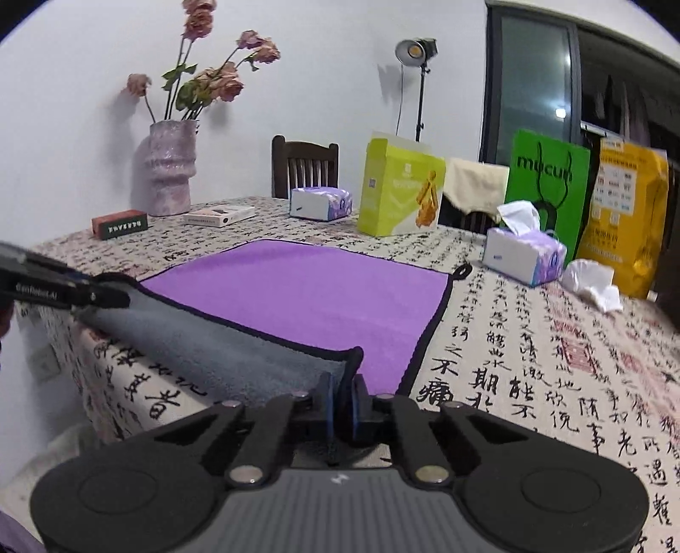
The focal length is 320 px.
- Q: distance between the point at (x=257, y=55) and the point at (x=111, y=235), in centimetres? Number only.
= 60.9
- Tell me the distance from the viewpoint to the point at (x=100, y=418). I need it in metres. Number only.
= 0.231
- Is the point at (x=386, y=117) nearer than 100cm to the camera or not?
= No.
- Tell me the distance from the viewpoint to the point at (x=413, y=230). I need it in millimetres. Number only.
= 632
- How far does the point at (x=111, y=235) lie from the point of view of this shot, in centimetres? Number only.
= 46.7
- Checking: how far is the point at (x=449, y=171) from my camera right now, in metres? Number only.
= 1.328
